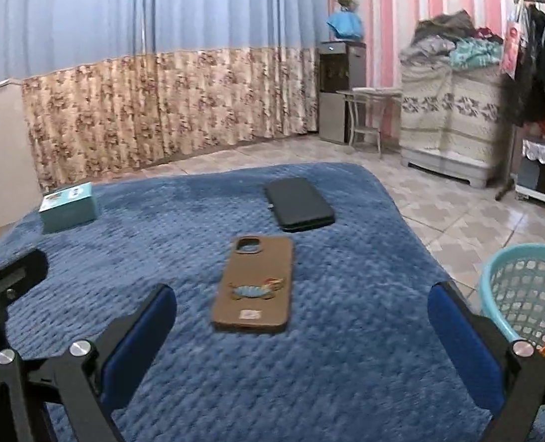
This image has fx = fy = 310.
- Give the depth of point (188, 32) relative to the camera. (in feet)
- 7.1 feet.
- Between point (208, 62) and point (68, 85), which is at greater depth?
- Point (208, 62).
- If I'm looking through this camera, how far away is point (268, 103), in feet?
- 9.3 feet.
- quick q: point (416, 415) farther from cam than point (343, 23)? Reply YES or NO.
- NO.
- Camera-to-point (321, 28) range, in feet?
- 9.0 feet.
